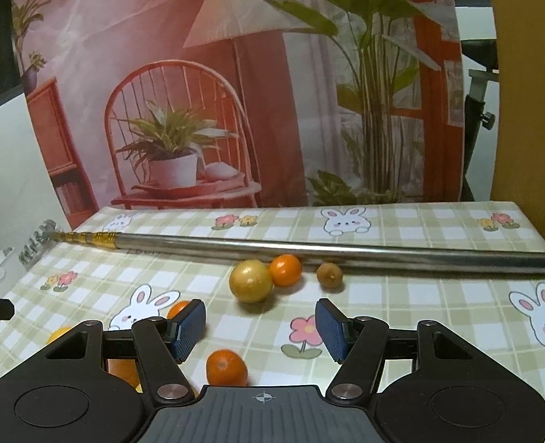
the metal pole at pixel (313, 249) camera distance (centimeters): 33.9
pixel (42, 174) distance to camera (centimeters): 105.8
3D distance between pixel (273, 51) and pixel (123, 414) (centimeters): 63.3
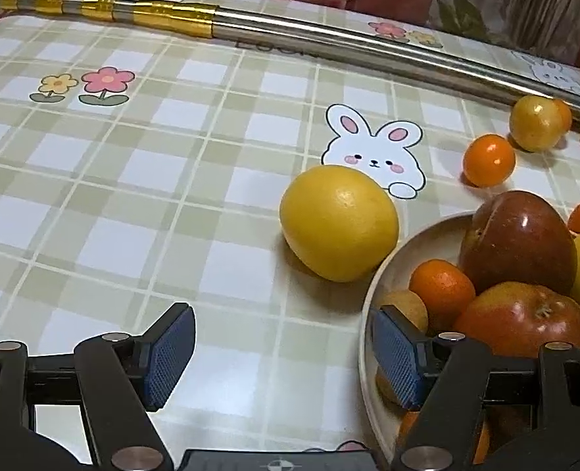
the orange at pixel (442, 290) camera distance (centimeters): 21.1
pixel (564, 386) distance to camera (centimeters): 7.6
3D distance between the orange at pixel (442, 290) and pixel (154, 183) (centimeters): 16.8
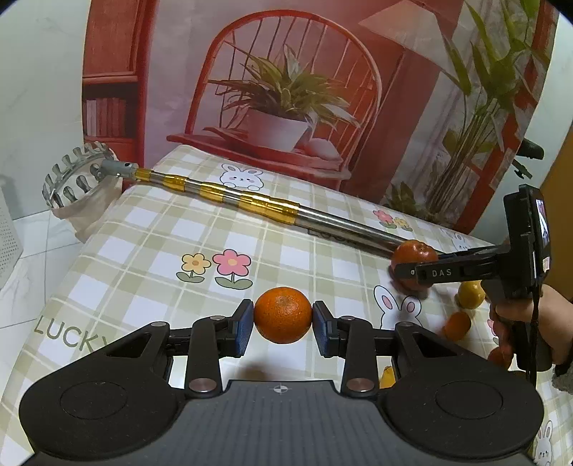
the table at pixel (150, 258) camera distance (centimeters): 25.2
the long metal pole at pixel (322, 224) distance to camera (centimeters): 34.5
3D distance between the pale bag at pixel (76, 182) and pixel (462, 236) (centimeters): 75.0
